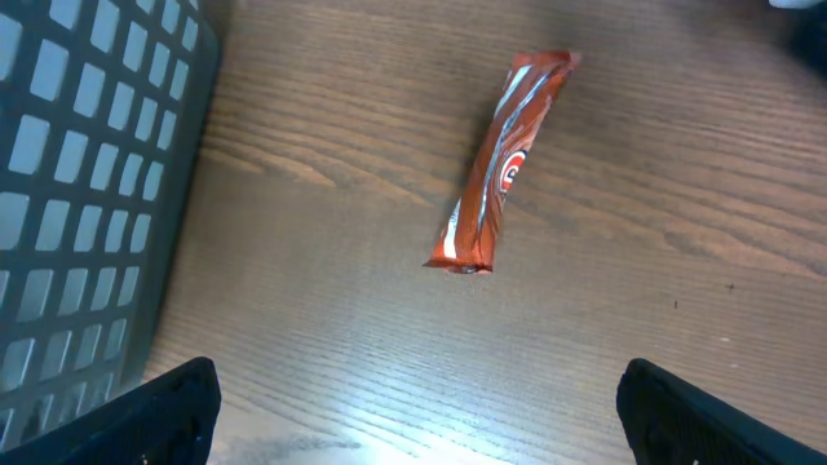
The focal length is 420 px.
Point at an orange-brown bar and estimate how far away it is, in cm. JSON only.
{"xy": [538, 75], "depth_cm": 28.5}
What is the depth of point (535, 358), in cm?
29.9
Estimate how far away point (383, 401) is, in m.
0.31
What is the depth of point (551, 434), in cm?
29.3
